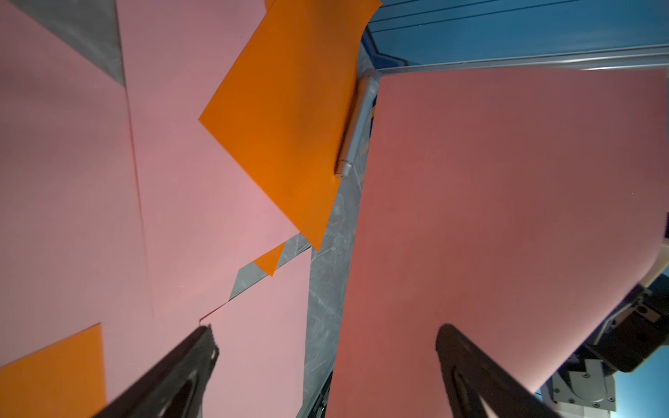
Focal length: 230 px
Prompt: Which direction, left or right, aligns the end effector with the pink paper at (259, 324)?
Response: Left.

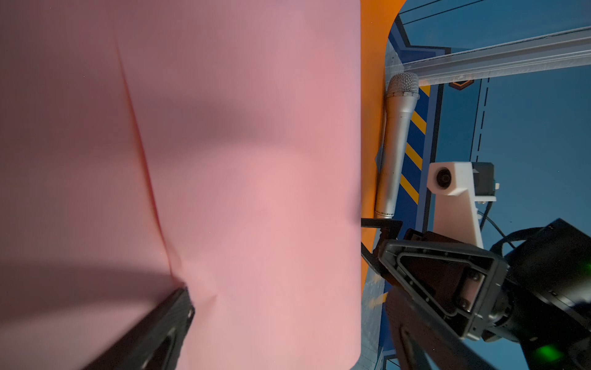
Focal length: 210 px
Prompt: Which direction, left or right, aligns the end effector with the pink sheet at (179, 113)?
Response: Left.

